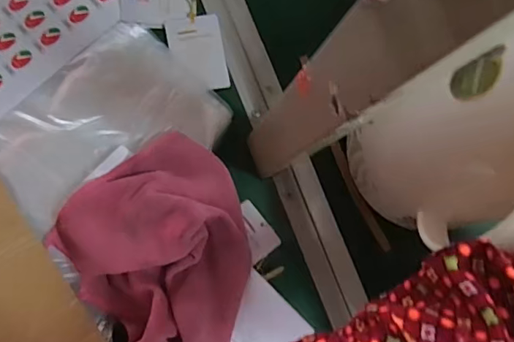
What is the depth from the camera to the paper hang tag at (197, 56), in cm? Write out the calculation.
Edge pixels: (199, 15), (213, 89)
Physical size parallel to the image plane ≈ 7.2 cm
Size in the image = √((213 - 199)² + (89 - 15)²) = 75 px
Focal length ≈ 470 px
Depth = focal length · physical size / size in the image = 470 · 7.2 / 75 = 45.1 cm
